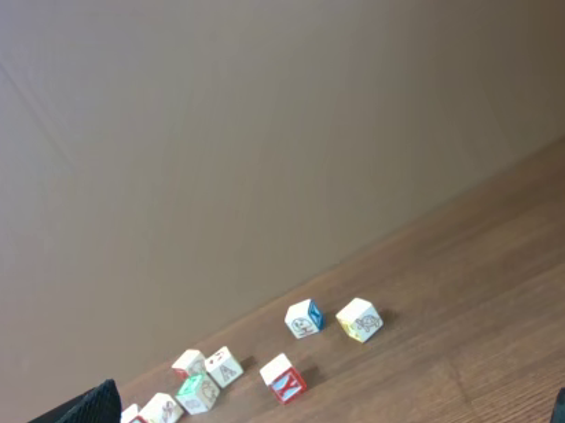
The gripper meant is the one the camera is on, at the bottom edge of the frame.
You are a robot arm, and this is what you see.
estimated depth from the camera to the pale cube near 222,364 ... 510 millimeters
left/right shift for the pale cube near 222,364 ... 132 millimeters left
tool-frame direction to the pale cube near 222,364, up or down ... down
